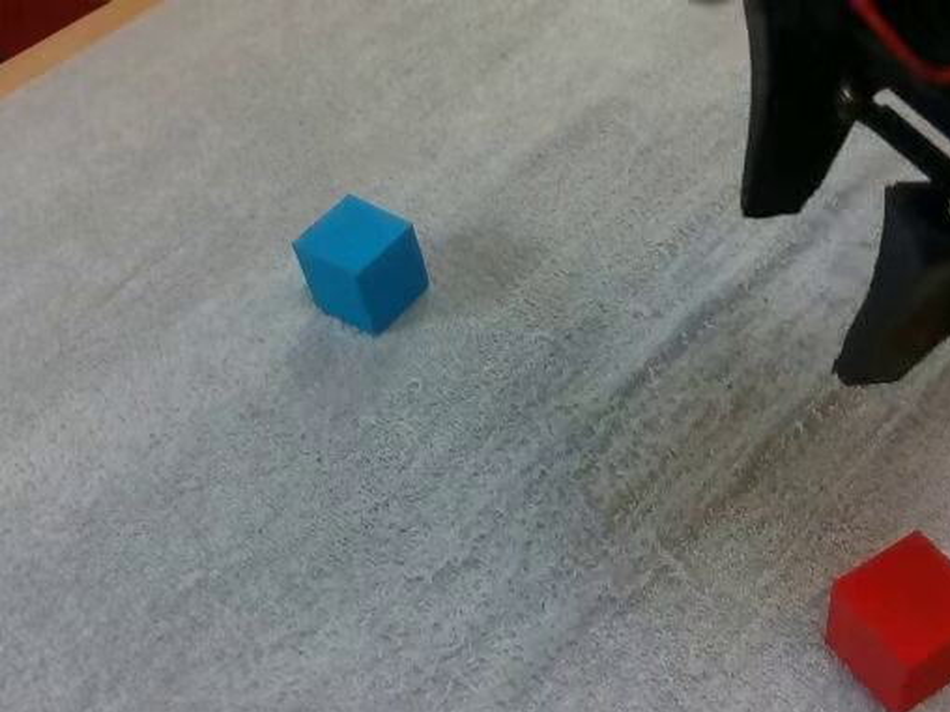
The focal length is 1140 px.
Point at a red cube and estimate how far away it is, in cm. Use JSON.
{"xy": [911, 623], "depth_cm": 38.0}
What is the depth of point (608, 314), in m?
0.53
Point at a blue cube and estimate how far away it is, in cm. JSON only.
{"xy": [359, 262], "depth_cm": 50.6}
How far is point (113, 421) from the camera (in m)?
0.52
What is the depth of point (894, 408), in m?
0.49
